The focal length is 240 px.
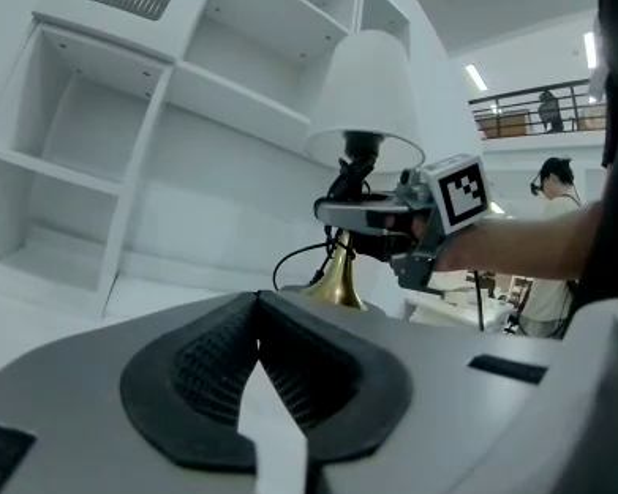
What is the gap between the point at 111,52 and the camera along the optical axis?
0.234 meters

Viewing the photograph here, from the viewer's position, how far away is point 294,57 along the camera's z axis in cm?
64.6

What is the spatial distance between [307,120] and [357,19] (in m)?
0.420

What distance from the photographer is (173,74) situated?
33.0cm

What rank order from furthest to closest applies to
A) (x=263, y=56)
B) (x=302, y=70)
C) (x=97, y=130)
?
(x=302, y=70) → (x=263, y=56) → (x=97, y=130)

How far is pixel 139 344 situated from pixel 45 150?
0.683 metres

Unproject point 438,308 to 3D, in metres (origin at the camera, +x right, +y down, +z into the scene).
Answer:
(0.720, 0.361, 1.332)

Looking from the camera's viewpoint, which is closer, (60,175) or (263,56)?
(60,175)

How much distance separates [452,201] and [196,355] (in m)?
0.242

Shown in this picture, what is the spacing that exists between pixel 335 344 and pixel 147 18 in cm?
53.4

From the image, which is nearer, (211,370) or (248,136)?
(211,370)

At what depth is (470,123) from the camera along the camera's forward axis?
5.481ft

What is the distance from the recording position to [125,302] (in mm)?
433

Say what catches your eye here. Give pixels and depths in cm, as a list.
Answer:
- table lamp (369, 92): 21.9 cm

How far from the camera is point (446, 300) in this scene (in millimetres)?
1422

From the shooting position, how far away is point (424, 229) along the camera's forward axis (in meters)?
0.245

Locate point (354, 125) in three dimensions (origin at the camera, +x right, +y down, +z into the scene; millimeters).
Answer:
(49, -117, 217)

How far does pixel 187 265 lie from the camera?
617mm
